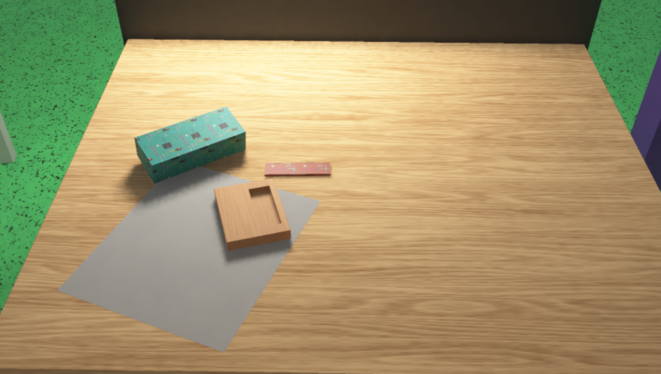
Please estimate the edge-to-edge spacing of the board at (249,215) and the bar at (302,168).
~1.0 in
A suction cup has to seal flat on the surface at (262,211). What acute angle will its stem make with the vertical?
~0°
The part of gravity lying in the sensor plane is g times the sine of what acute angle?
~49°
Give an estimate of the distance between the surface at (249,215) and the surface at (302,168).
~6.0 in
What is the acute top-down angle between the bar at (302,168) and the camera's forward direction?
~88°
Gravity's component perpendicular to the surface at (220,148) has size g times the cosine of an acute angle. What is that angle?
~81°
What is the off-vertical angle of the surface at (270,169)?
~90°
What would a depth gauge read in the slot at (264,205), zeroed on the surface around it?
~0.4 in
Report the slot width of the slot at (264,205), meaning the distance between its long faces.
~1.4 in
